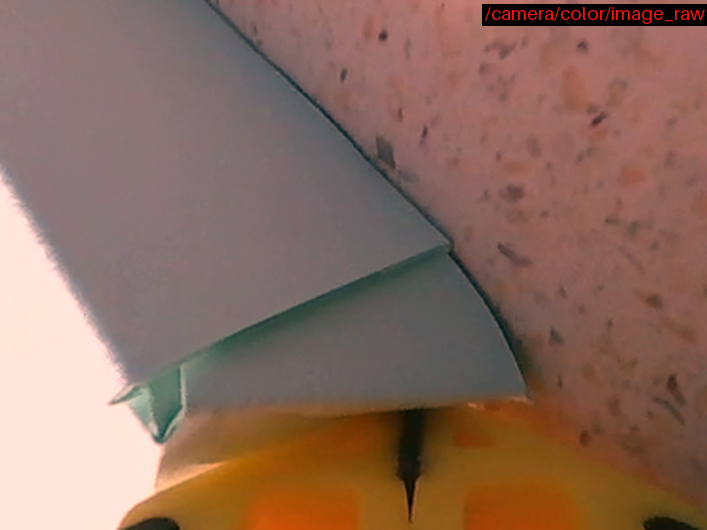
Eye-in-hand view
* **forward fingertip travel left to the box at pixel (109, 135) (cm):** 0.6
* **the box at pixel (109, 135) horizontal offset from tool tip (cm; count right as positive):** -3.3
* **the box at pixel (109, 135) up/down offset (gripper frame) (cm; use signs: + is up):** 3.9
